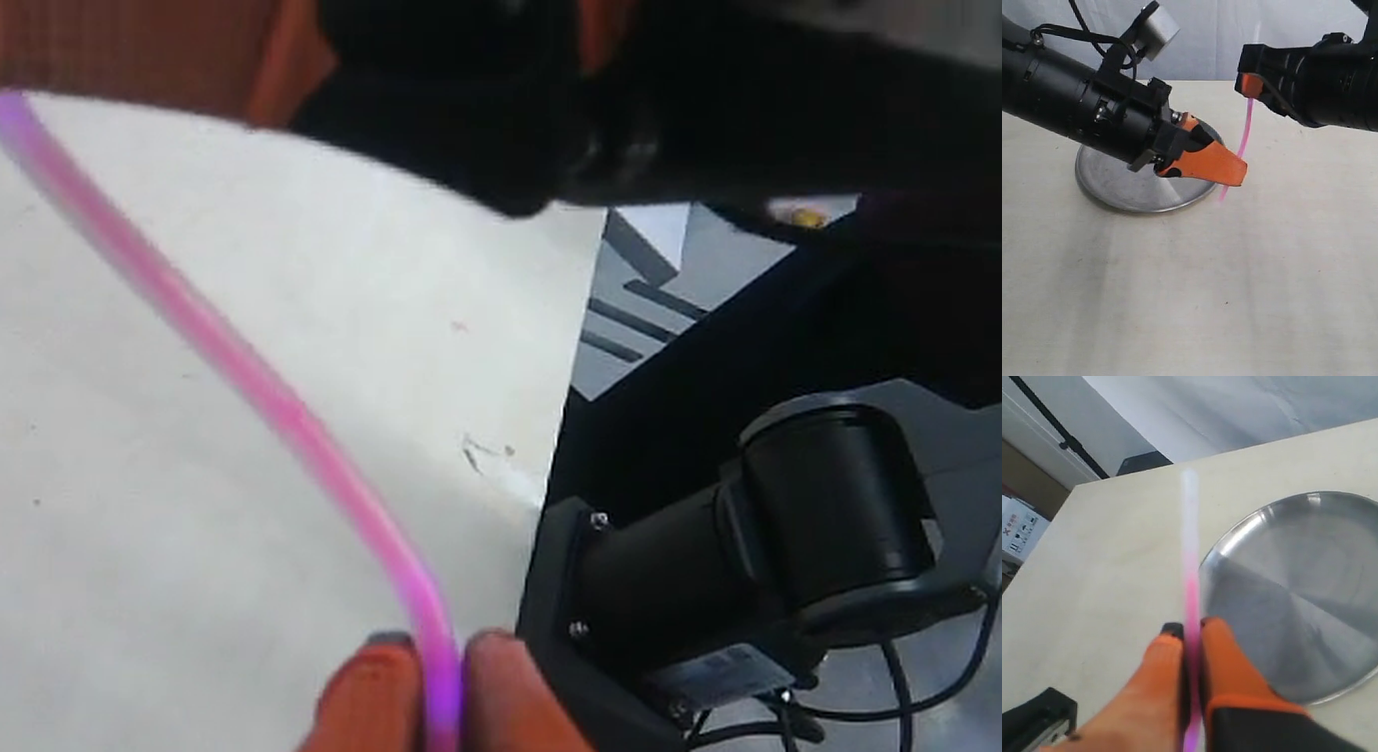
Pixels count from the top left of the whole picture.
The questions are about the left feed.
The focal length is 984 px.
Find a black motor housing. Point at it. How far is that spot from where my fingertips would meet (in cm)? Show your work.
Where the fingertips would meet: at (448, 699), depth ≈ 12.0 cm
Black motor housing: at (802, 544), depth ≈ 39.4 cm
Ahead = object depth - fingertip depth = 39.4 - 12.0 = 27.4 cm
Right of the fingertips ≈ 14.4 cm
Down from the fingertips ≈ 1.1 cm
Total distance = √(ahead² + right² + down²) = √(27.4² + 14.4² + 1.1²) = 31.0 cm
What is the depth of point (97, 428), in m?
0.389
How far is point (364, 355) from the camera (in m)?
0.508
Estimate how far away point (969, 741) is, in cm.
267.8
